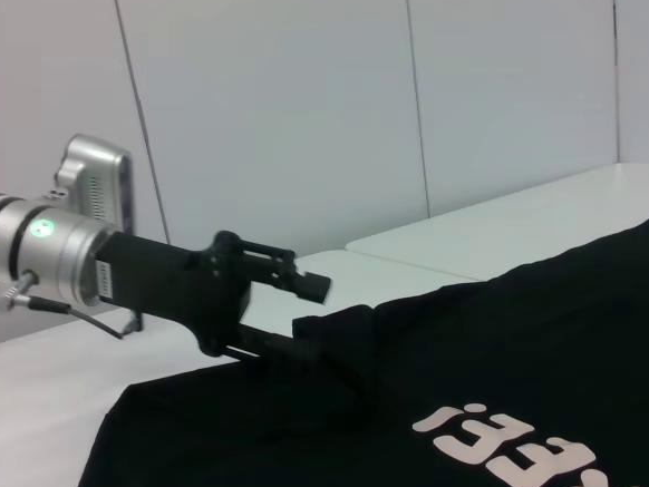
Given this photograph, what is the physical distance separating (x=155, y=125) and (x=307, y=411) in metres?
0.489

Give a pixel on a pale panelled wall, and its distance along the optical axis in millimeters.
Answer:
[303,118], 907 millimeters

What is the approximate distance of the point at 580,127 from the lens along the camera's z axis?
3.715ft

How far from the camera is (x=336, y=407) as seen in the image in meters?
0.451

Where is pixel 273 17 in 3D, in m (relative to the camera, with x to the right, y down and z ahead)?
(-0.064, -0.285, 0.863)

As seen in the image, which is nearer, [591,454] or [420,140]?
[591,454]

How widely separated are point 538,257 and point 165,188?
44.9 centimetres

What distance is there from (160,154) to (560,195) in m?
0.585

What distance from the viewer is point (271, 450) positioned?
411mm

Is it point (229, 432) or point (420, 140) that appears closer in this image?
point (229, 432)

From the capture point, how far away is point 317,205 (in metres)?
0.939

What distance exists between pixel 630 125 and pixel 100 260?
990 millimetres

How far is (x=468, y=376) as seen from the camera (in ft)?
1.546

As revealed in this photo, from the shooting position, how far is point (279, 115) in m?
0.890

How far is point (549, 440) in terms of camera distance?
1.238 ft

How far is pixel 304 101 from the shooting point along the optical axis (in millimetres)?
902

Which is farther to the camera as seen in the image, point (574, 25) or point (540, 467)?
point (574, 25)

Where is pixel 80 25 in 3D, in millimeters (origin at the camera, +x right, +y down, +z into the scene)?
(-270, -242, 764)
